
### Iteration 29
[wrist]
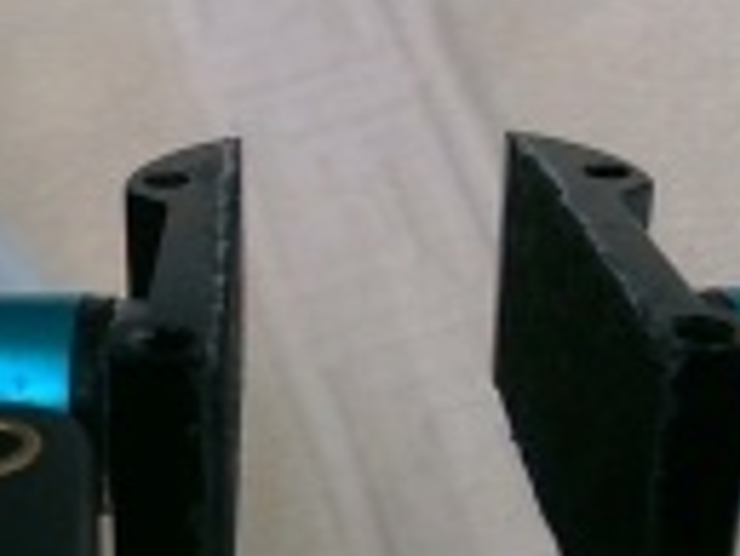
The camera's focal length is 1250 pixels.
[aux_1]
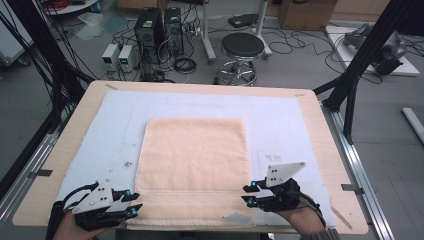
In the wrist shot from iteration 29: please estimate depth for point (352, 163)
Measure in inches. Roughly 8.0 in.

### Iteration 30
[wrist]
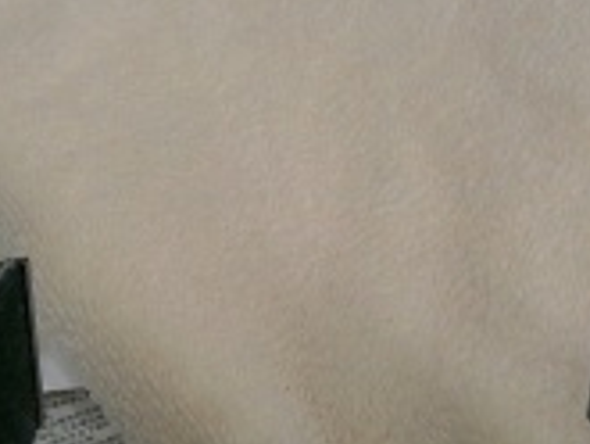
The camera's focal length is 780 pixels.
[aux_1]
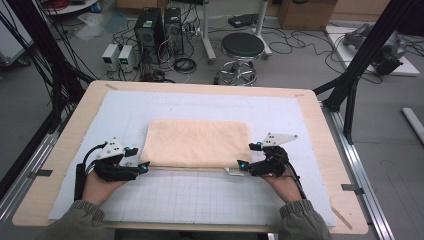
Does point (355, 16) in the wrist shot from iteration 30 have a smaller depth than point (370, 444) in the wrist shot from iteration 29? Nope.
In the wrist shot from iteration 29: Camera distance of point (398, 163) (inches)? Roughly 8.0 in.
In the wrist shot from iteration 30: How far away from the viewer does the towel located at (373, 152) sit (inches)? Roughly 7.6 in.
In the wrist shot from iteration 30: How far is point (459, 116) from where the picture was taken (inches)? Roughly 7.9 in.
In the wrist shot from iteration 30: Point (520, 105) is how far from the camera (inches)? Roughly 7.9 in.
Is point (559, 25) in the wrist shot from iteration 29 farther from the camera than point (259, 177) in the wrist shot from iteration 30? Yep.
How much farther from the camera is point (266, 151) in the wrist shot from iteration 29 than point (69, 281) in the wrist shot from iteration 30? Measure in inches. 1.8 in.
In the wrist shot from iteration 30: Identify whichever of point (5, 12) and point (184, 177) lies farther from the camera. Point (5, 12).
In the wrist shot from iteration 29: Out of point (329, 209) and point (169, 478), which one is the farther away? Point (329, 209).
